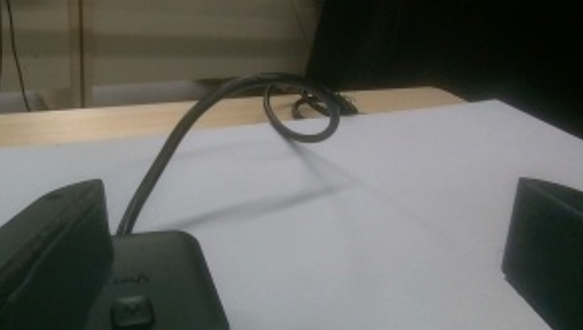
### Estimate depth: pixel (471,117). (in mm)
That's 569 millimetres.

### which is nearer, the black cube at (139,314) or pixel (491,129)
The black cube at (139,314), I think.

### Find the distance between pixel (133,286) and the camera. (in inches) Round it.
About 6 inches from the camera.

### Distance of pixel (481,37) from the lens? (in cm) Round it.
It's about 117 centimetres away.

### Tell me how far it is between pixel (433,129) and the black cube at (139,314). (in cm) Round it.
Around 43 centimetres, point to point.

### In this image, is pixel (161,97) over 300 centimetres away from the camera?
Nope.

